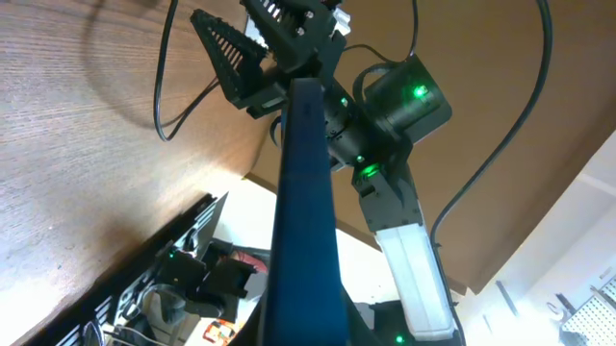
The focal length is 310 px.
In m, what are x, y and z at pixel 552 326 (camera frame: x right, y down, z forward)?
(1.545, 0.967, 1.956)

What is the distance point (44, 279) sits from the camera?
0.281 metres

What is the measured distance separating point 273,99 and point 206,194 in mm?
419

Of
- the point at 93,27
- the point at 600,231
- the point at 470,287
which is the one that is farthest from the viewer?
the point at 600,231

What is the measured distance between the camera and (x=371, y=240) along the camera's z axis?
37.12 inches

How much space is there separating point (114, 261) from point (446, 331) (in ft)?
1.369

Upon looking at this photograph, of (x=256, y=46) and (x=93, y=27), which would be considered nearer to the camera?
(x=93, y=27)

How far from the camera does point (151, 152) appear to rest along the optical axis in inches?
14.00

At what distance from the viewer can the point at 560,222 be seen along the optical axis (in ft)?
6.880

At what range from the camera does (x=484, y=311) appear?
250.7cm

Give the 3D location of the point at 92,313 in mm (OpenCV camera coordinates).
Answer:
(-251, 163, 359)

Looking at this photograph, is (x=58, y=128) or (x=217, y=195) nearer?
(x=58, y=128)

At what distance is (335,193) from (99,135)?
0.727 meters

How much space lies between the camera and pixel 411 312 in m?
0.373

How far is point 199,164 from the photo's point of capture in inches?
20.63

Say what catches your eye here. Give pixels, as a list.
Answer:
- phone (306, 221)

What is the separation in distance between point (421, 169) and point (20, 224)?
0.816 meters

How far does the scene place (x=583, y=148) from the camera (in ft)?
2.469
